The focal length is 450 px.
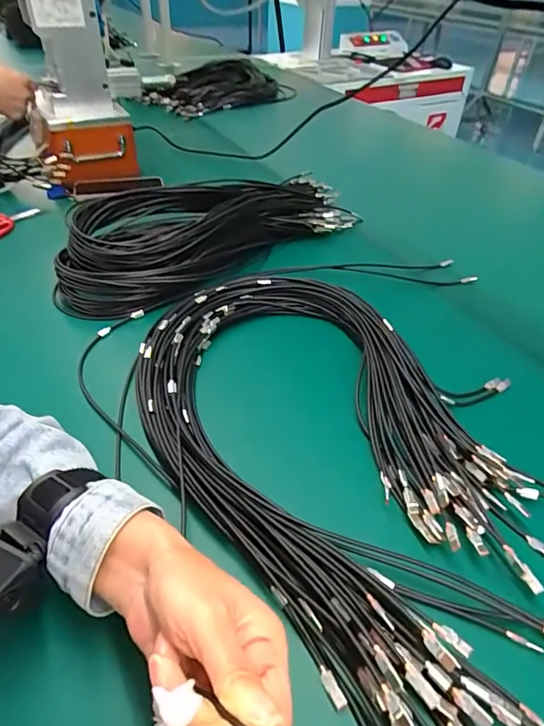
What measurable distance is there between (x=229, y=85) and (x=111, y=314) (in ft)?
4.388

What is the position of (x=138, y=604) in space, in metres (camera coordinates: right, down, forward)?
(-0.073, 0.133, 0.250)

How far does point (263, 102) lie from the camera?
1.512m

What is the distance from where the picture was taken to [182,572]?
0.774 feet

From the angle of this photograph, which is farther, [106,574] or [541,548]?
[541,548]

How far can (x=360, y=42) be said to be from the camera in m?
2.243

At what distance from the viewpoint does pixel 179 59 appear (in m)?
1.959

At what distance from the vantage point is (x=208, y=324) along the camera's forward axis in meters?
0.556

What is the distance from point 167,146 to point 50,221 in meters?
0.399

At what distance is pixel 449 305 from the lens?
67.9cm

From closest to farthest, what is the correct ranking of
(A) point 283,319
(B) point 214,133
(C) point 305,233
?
(A) point 283,319
(C) point 305,233
(B) point 214,133

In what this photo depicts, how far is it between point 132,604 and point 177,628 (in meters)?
0.053

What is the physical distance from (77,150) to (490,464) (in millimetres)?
903

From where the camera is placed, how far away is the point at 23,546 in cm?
28.4

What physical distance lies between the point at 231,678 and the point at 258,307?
45.9 centimetres

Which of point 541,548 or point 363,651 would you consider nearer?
point 363,651

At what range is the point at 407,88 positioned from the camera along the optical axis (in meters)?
2.106

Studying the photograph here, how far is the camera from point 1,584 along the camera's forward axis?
0.257m

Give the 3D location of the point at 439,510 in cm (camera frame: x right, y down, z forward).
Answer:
(13.9, 12.2, 37.8)

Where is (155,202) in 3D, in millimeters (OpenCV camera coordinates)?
(-188, -260, 736)

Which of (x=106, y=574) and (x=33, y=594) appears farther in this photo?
(x=33, y=594)

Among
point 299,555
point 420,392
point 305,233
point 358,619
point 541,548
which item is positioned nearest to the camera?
point 358,619

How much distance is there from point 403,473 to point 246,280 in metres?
0.332
